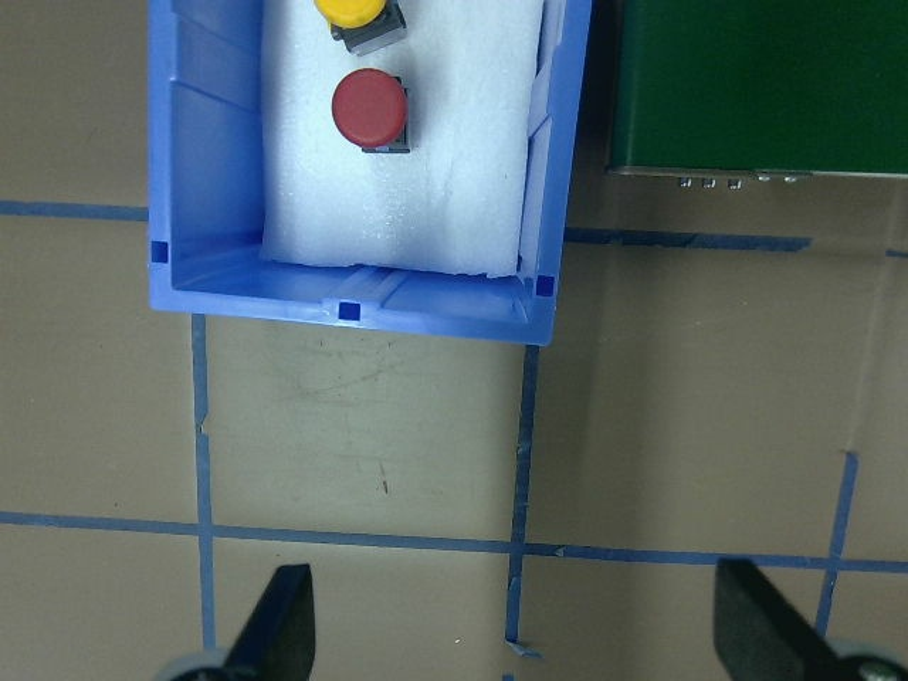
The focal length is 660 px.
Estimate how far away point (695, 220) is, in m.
0.446
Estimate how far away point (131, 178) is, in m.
0.450
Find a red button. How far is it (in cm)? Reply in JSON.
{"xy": [371, 108], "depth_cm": 33.2}
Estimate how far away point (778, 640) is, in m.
0.116
